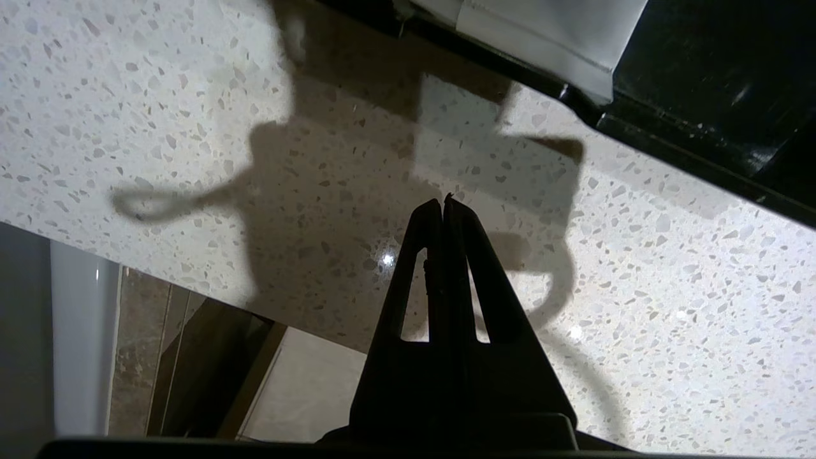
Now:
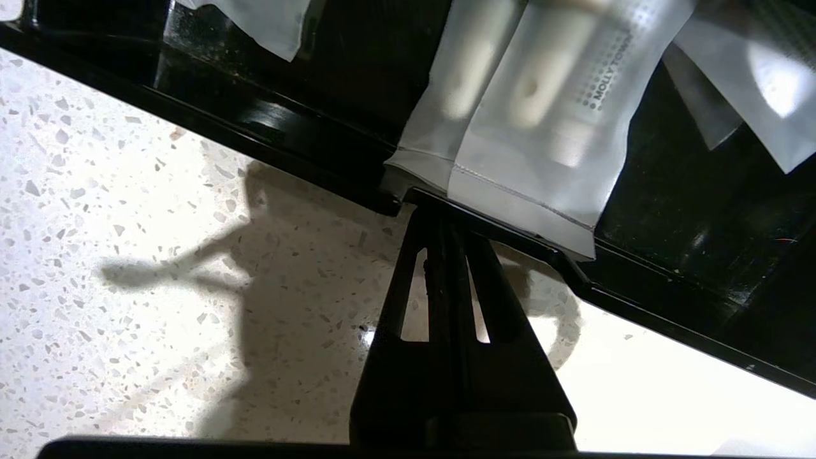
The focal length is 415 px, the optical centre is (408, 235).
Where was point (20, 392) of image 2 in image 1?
[25, 120]
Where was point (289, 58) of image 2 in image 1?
out of view
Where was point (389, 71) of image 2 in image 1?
out of view
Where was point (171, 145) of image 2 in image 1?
out of view
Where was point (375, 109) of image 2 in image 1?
out of view
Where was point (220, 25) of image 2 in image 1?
out of view
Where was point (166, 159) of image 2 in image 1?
out of view
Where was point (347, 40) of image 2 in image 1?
out of view
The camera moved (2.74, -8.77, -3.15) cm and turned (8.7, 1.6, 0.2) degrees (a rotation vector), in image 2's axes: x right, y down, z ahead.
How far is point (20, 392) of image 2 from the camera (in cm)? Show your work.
Same point in image 1: (25, 120)
Lens distortion: small
Corrected for the turn = (25, 120) rotated by (-8.7, -1.6, -0.2) degrees = (15, 185)
Parallax in y = 185 − 392 = -207 px
Pixels from centre = 185 − 235 = -50 px
Depth = (focal length × move down − pixels from centre × move ahead) ÷ parallax = (415 × (-8.77) − (-50) × (-3.15)) ÷ (-207) = (-3639.55 − 157.5) ÷ (-207) = -3797.05 ÷ (-207) = 18.3 cm
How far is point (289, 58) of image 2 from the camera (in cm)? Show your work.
Same point in image 1: out of view, so can't triangulate
Depth ≈ 12.8 cm
